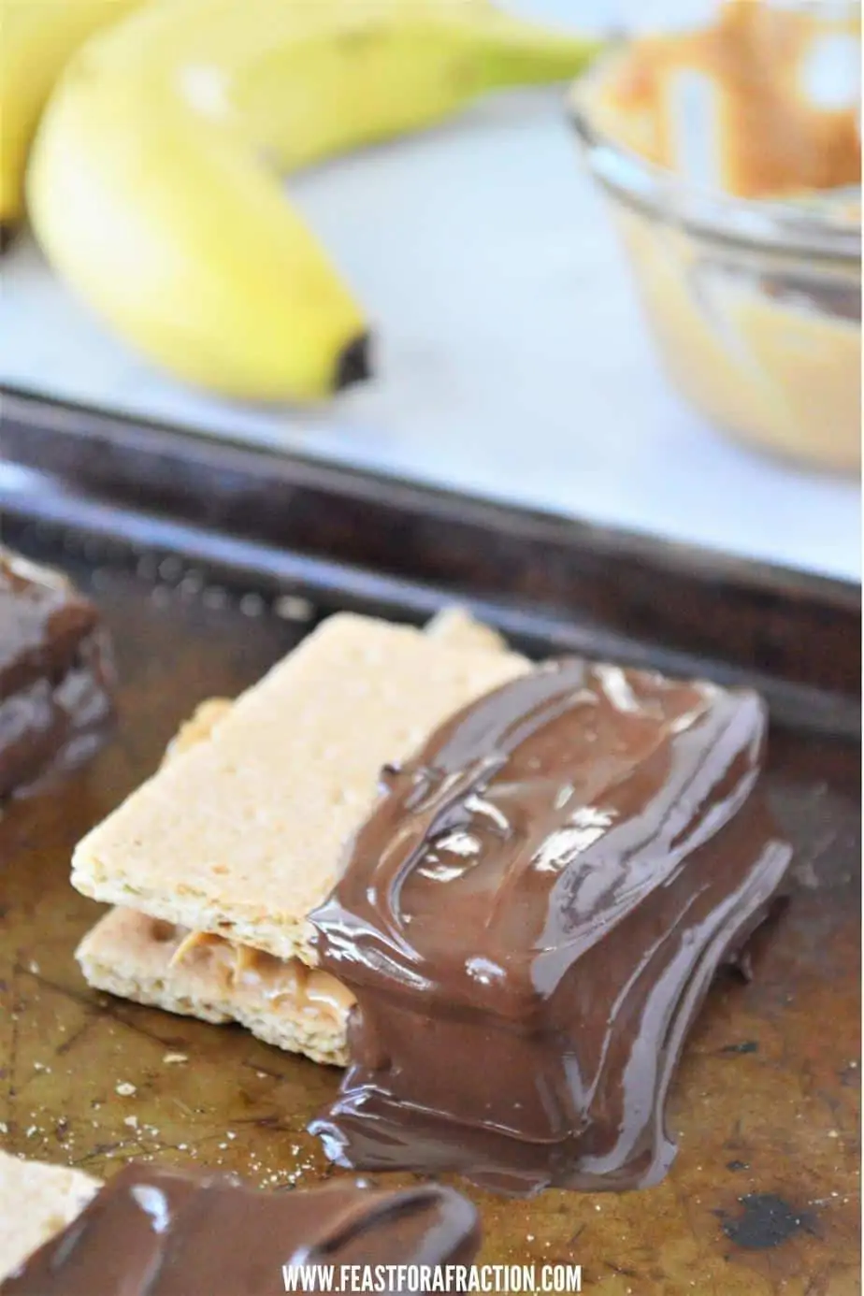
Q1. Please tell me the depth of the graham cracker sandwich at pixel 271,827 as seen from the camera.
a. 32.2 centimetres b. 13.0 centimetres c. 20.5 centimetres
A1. a

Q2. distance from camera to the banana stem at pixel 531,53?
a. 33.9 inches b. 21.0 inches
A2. b

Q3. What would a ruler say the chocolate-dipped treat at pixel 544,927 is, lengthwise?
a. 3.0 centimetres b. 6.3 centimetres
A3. b

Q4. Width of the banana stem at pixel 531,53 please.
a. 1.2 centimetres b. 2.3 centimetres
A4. a

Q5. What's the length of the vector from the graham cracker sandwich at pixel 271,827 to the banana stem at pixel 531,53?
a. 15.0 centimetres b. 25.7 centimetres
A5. b

